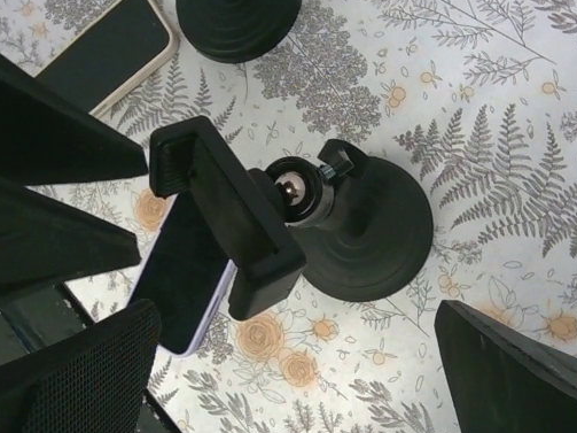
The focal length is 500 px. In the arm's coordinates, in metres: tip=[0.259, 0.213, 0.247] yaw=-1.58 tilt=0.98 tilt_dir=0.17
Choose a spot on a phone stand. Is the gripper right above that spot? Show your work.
Phone stand: pixel (240, 2)
Where the gripper would land: (384, 297)
Offset right in the image: about -0.112 m
Offset up in the image: about 0.244 m
Image right, in the arm's axes = (cos(yaw), sin(yaw)) = (cos(-1.58), sin(-1.58)) = (-0.009, -1.000)
Image up, in the arm's axes = (-sin(yaw), cos(yaw)) = (1.000, -0.009)
Move = offset right * image right + offset up * image up = -0.112 * (-0.009, -1.000) + 0.244 * (1.000, -0.009) = (0.245, 0.110) m
New position = tip + move = (0.259, 0.213) + (0.245, 0.110) = (0.504, 0.323) m
Distance to move = sqrt(0.245^2 + 0.110^2) = 0.269 m
Lined up (within 0.02 m)? 0.269 >= 0.02, so no
